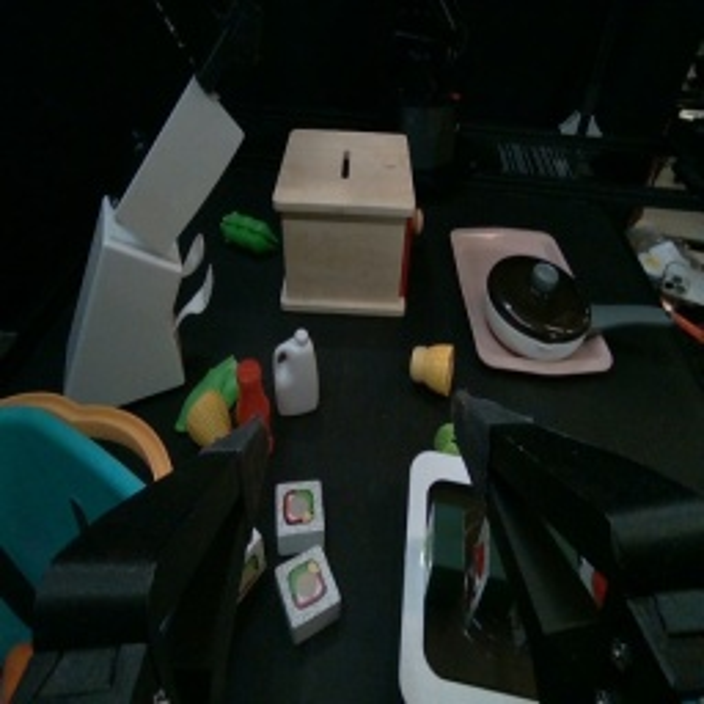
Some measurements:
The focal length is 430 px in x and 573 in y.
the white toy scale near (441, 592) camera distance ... 10.6 inches
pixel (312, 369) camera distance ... 15.3 inches
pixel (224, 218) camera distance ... 22.5 inches
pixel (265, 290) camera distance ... 20.5 inches
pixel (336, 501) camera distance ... 14.1 inches
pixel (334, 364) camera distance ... 17.8 inches
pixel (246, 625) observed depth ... 11.8 inches
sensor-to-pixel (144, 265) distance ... 14.1 inches
